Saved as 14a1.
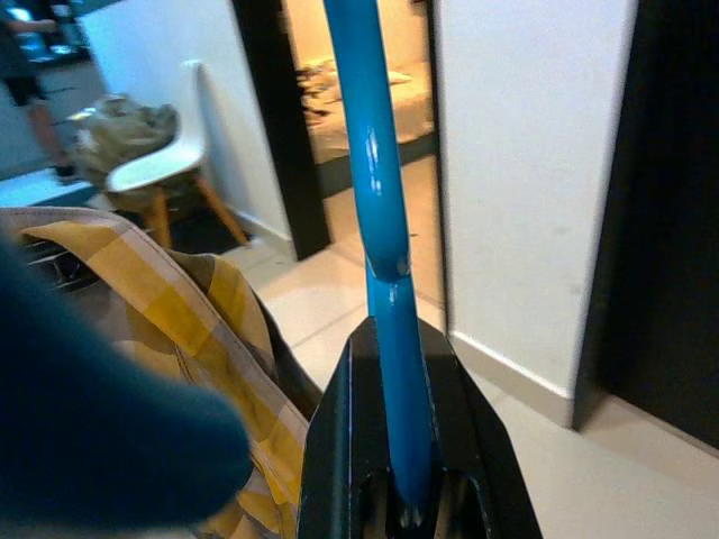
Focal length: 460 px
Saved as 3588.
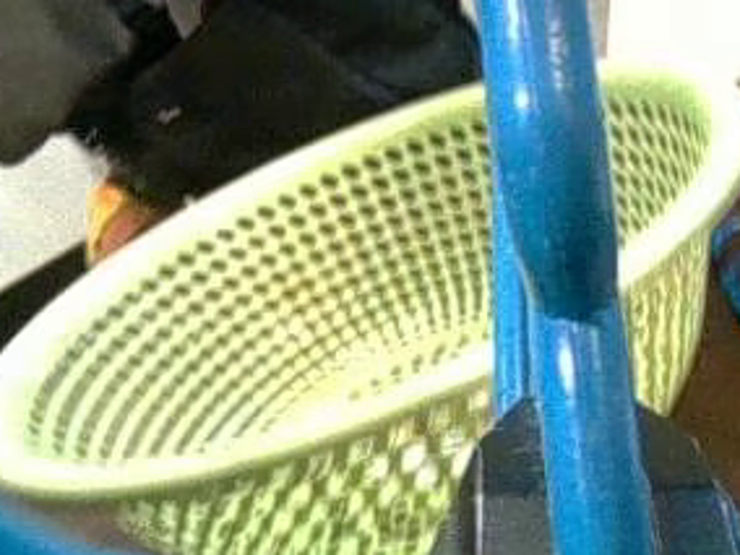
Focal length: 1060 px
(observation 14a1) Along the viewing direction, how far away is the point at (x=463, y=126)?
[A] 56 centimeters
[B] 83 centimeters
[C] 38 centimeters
[B] 83 centimeters
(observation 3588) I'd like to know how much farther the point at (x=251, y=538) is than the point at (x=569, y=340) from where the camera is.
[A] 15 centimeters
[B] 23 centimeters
[B] 23 centimeters
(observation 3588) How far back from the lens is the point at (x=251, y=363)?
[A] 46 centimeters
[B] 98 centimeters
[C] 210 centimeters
[A] 46 centimeters
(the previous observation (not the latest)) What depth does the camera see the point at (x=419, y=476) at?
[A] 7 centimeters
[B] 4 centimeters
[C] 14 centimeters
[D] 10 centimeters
[A] 7 centimeters
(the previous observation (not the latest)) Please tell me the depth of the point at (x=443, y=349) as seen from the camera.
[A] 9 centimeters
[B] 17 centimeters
[A] 9 centimeters
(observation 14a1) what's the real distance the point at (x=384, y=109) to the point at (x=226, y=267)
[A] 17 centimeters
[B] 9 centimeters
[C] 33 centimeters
[A] 17 centimeters
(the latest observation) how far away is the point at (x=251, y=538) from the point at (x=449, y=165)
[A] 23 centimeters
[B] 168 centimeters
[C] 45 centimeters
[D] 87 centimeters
[A] 23 centimeters
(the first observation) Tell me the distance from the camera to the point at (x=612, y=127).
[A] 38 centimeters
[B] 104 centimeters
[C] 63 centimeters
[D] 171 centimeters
[C] 63 centimeters
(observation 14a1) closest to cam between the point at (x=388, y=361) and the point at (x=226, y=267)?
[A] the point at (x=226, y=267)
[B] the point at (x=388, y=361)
[B] the point at (x=388, y=361)
